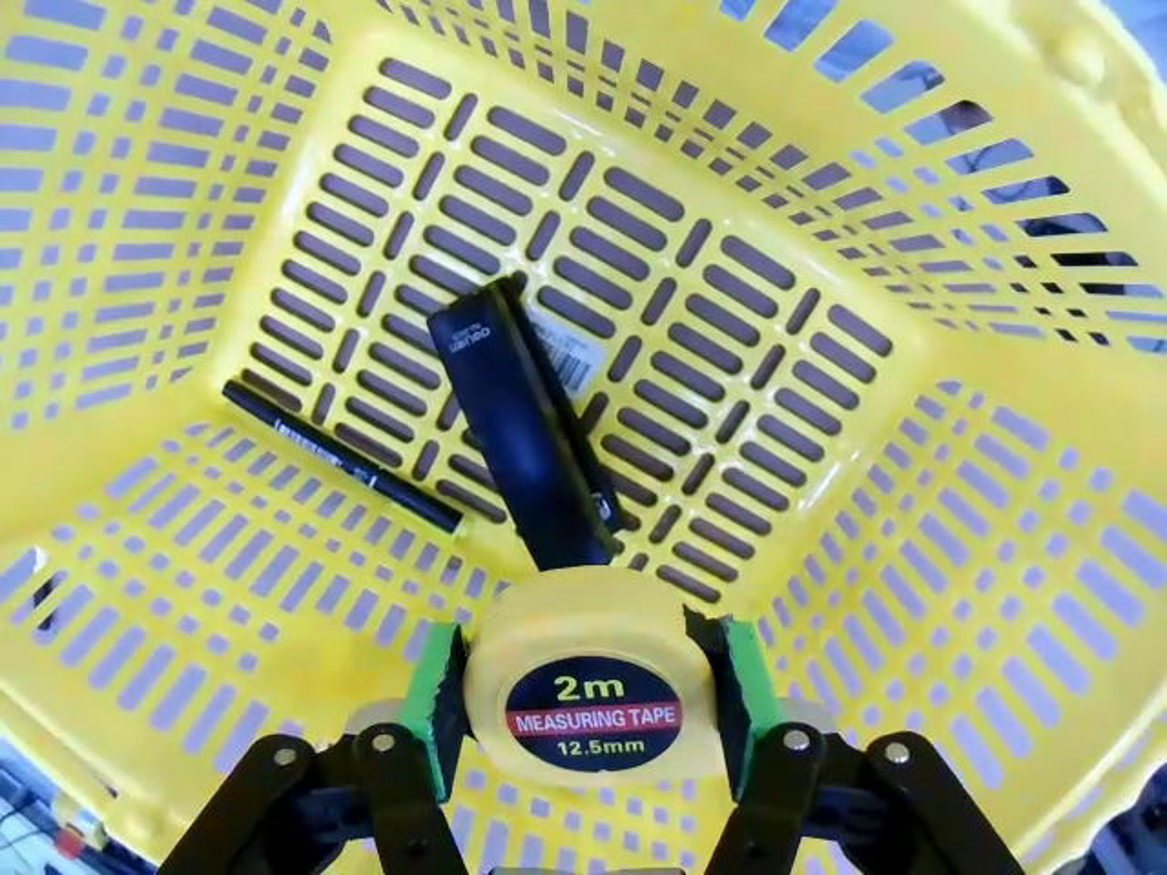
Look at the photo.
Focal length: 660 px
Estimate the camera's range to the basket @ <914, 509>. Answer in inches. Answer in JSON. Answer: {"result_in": 9.1}
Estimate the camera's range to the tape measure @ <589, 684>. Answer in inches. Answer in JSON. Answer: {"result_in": 4.9}
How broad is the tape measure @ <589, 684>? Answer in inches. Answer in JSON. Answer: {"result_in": 1.9}
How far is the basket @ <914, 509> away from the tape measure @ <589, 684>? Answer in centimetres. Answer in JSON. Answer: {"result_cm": 16.5}
